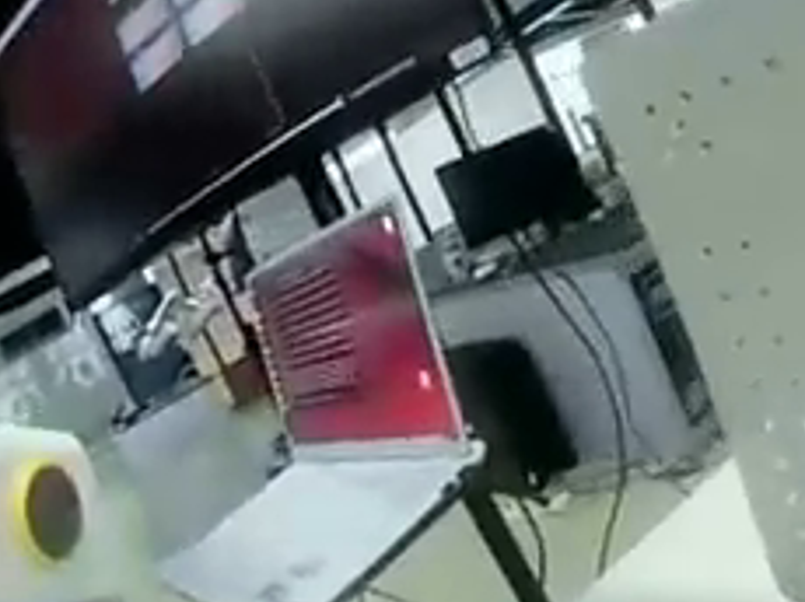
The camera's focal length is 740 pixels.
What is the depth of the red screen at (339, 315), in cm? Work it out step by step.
Real size ≈ 23.9 cm
Endpoints: (315, 238), (384, 455)
Size in the image = √((384 - 315)² + (455 - 238)²) = 228 px
Depth = focal length × real size / size in the image = 740 × 23.9 / 228 = 77.6 cm
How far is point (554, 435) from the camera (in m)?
2.858
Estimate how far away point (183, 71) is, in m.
0.612
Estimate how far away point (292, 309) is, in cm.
82.9
